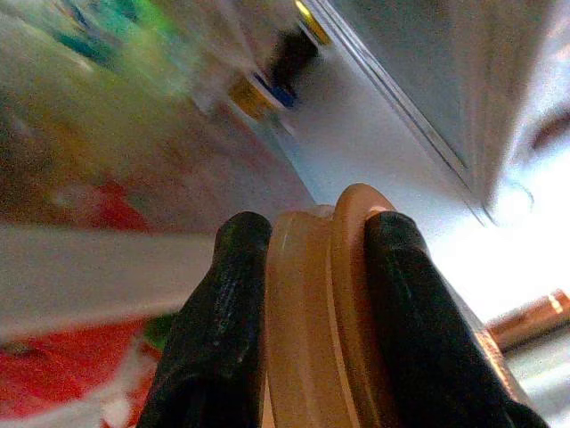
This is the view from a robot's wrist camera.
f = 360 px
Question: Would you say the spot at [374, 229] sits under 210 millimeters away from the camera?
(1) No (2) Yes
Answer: 2

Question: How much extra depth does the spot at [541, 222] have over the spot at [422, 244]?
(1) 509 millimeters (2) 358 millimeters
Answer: 2

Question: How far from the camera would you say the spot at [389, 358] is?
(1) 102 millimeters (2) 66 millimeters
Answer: 2

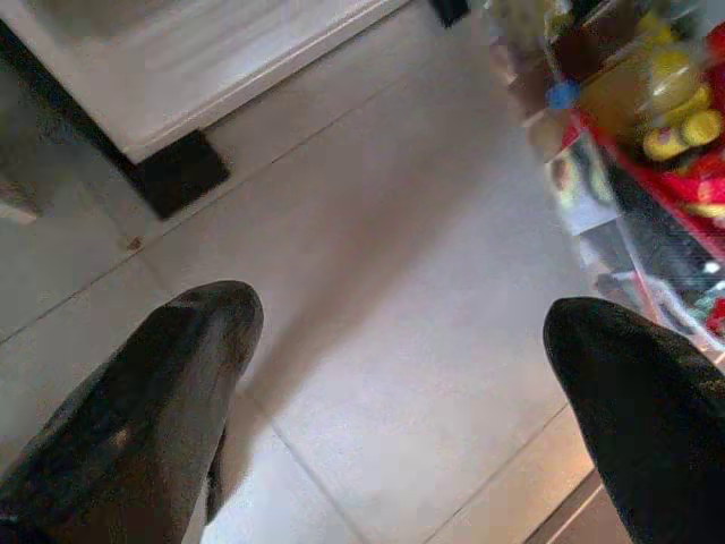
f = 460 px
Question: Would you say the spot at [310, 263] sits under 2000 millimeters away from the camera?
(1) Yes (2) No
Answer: 1

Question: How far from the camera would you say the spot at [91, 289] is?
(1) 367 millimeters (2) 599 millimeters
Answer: 2

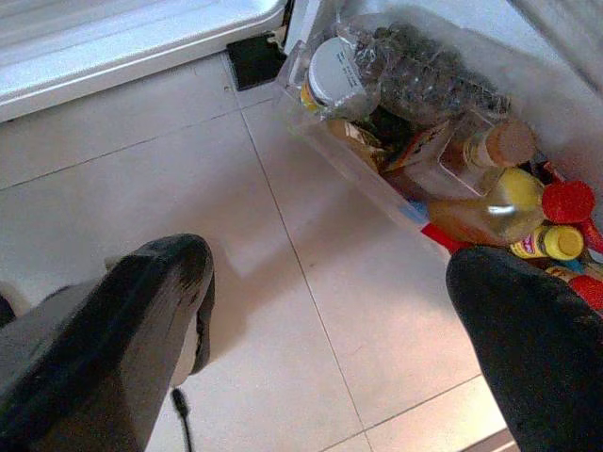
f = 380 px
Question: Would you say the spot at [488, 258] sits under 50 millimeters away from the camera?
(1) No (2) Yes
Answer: 1

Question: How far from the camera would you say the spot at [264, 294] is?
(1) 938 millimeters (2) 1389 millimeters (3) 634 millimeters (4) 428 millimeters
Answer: 3

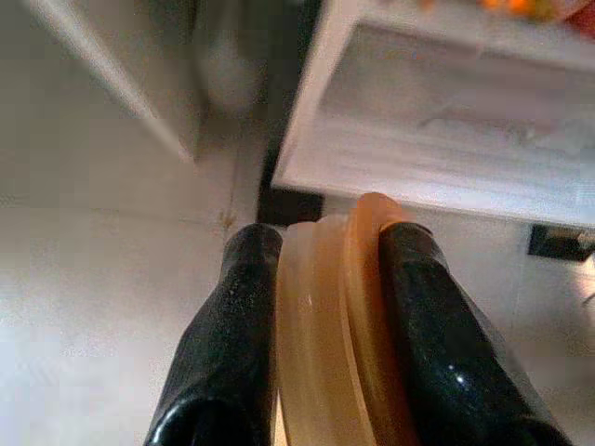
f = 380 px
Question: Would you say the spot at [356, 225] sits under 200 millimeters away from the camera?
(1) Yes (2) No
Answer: 1

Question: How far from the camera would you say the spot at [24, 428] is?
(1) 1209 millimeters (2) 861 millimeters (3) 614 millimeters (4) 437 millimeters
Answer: 3

